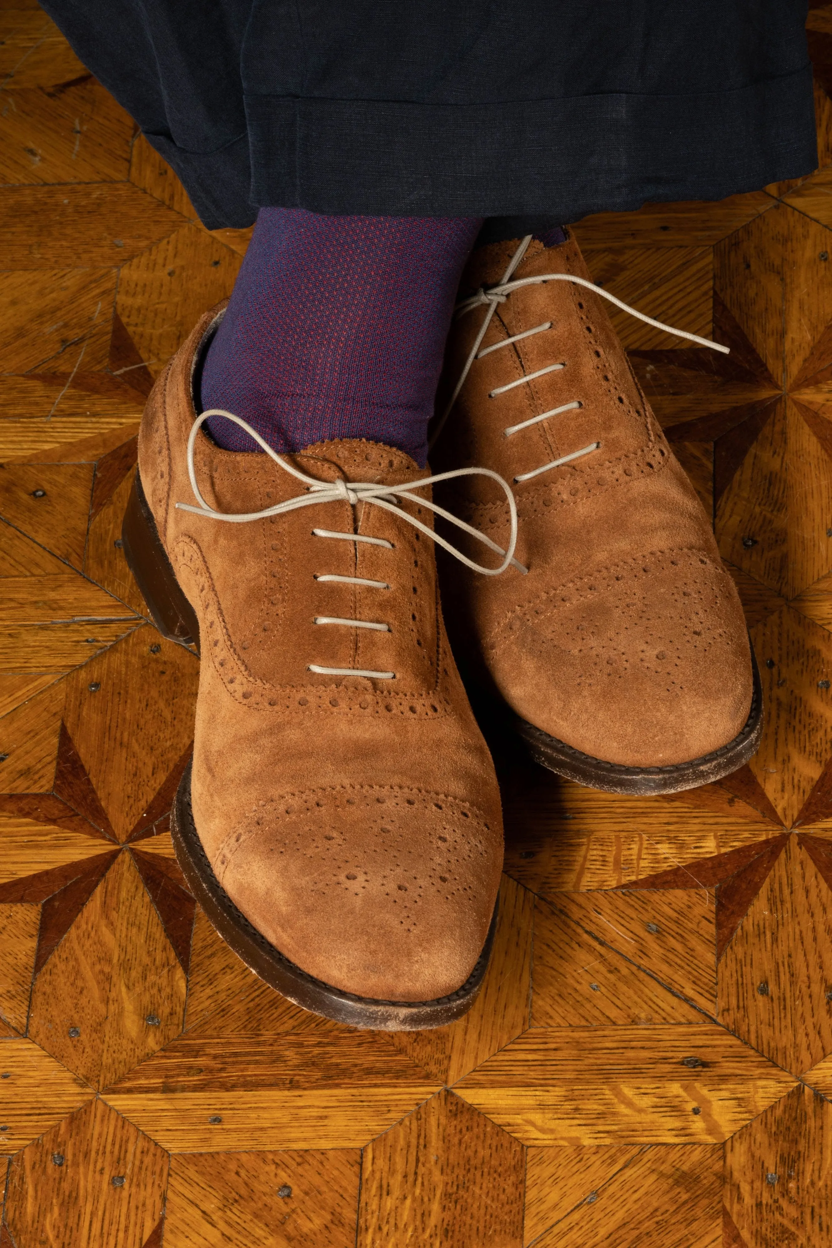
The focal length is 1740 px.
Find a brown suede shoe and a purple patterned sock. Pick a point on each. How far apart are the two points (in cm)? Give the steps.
Brown suede shoe: pixel (319, 723), depth ≈ 58.7 cm
Purple patterned sock: pixel (336, 329), depth ≈ 62.1 cm
Difference in the image plane ≈ 13.9 cm
Depth difference = 62.1 - 58.7 = 3.4 cm
Straight-line distance = √(difference in the image plane² + depth difference²) = √(13.9² + 3.4²) = 14.3 cm
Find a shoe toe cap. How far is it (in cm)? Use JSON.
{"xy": [369, 886], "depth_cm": 56.4}
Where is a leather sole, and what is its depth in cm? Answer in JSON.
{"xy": [196, 856], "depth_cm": 60.3}
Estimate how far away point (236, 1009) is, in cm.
62.4
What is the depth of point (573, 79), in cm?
52.8
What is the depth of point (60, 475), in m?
0.743
